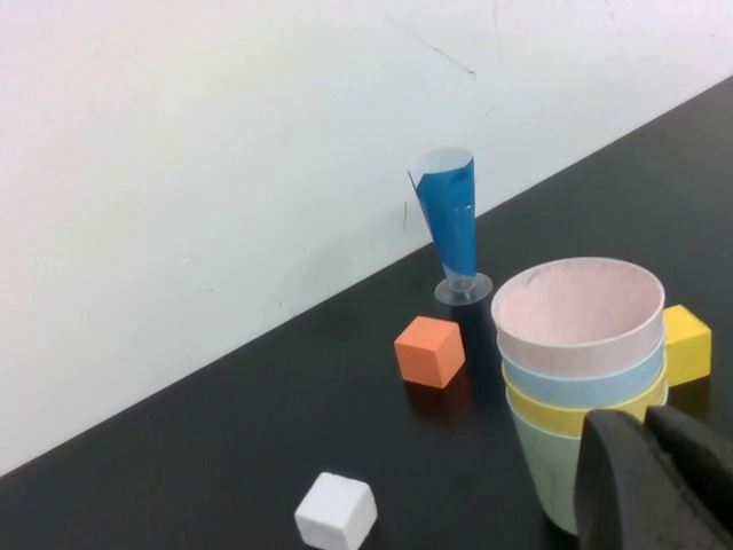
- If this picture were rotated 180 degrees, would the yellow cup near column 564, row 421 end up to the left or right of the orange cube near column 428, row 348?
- Left.
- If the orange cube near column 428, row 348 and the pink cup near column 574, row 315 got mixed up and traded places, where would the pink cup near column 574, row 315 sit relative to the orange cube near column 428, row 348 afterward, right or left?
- Left.
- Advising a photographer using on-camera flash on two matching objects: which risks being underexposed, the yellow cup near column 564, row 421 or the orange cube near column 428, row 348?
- The orange cube.
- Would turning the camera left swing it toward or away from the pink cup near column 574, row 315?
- Away from.
